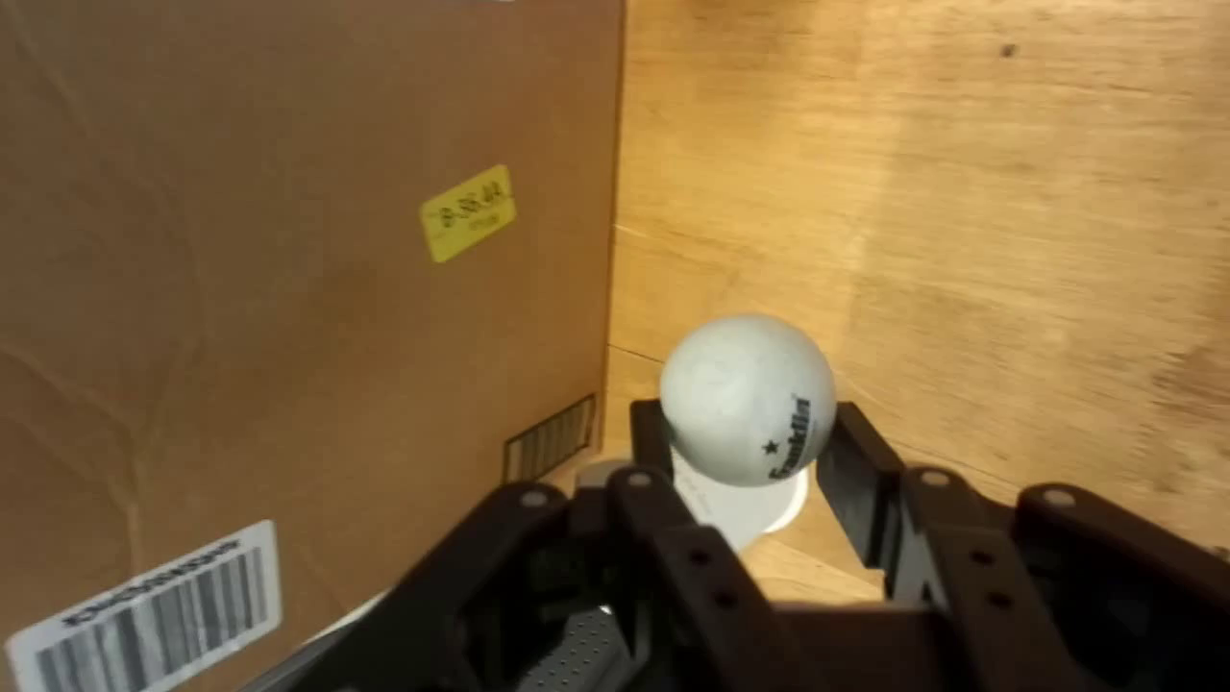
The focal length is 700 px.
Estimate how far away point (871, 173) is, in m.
0.295
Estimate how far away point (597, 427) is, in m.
0.425
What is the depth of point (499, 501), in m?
0.118
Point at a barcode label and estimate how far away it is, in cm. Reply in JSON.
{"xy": [145, 616], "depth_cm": 22.6}
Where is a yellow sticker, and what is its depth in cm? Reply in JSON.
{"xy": [470, 213], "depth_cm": 28.7}
